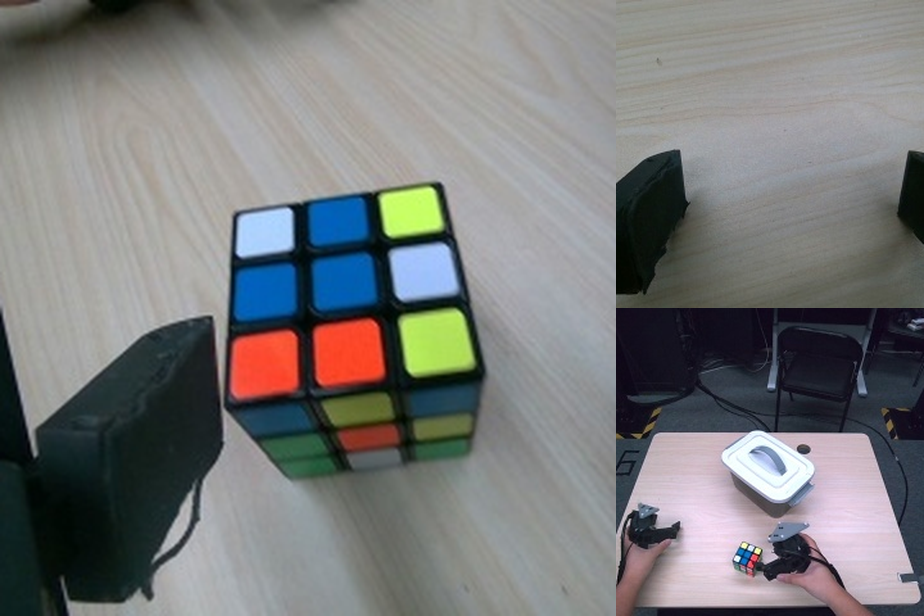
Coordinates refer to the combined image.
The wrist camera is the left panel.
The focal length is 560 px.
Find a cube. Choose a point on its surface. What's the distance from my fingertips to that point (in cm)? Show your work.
Where the fingertips would meet: pixel (427, 340), depth ≈ 11.2 cm
Cube: pixel (352, 330), depth ≈ 12.6 cm
Forward = object depth − fingertip depth = 12.6 − 11.2 = 1.4 cm
Right of the fingertips ≈ -1.6 cm
Down from the fingertips ≈ -0.2 cm
Straight-line distance = √(forward² + right² + down²) = √(1.4² + (-1.6)² + (-0.2)²) = 2.1 cm
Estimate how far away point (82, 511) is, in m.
0.065
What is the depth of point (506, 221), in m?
0.209
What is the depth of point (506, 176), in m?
0.221
